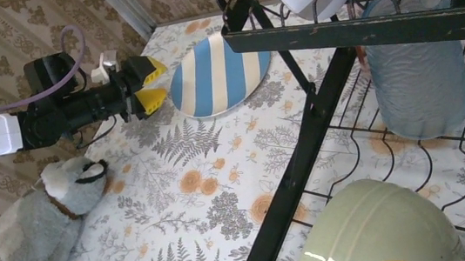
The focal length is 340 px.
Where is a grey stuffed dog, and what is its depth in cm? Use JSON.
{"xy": [37, 230], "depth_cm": 58.2}
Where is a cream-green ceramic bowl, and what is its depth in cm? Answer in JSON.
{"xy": [376, 222], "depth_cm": 21.1}
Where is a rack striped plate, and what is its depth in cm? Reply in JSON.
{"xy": [215, 76], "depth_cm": 63.5}
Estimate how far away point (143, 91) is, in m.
0.660
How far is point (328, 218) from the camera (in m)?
0.227
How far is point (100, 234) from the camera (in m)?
0.617
